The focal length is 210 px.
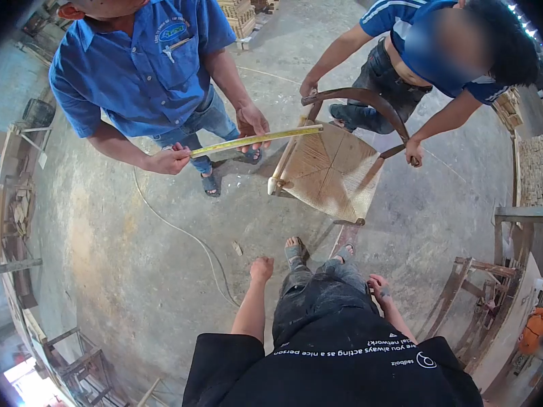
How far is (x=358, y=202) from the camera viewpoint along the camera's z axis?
0.961 metres

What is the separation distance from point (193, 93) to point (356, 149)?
32.22 inches

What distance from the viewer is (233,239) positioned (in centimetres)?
144.1

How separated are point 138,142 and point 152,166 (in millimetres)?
1424

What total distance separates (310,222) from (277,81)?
1.153 meters

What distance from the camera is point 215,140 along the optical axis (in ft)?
4.619

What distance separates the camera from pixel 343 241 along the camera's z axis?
4.681 feet

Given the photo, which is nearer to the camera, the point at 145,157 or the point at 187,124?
the point at 145,157

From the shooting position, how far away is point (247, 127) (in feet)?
1.878

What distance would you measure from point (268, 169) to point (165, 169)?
1.026 metres

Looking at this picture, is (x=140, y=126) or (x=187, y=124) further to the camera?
(x=187, y=124)

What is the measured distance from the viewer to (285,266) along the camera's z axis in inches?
56.17

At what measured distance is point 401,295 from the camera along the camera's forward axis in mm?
1400

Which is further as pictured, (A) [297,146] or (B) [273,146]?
(B) [273,146]

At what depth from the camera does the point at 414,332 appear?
137.2 cm

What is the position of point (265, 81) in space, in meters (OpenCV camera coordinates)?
(-0.050, -0.981, 1.469)

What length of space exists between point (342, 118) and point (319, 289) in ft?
3.816

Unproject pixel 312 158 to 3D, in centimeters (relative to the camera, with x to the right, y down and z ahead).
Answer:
(19.4, -21.6, 97.4)

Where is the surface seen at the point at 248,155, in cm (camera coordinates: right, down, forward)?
(-15.3, -33.0, 139.0)

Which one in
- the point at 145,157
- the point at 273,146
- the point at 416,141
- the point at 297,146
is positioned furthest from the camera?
the point at 273,146

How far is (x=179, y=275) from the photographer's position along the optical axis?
147.4 centimetres

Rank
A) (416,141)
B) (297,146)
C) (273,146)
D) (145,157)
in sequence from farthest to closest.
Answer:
1. (273,146)
2. (297,146)
3. (416,141)
4. (145,157)

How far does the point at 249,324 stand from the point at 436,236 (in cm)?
184.7
